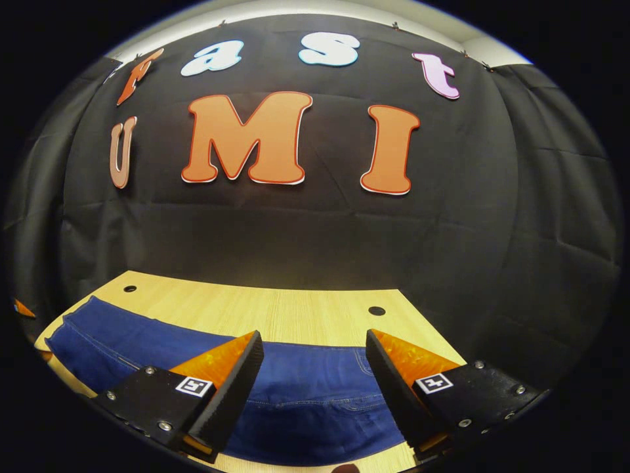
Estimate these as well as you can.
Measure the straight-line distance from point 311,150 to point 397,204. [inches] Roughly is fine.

11

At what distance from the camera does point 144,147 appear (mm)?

408

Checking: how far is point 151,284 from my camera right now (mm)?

524

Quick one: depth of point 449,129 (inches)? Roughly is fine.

18

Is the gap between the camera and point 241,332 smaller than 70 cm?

yes

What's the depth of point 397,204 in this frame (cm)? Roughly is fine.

53

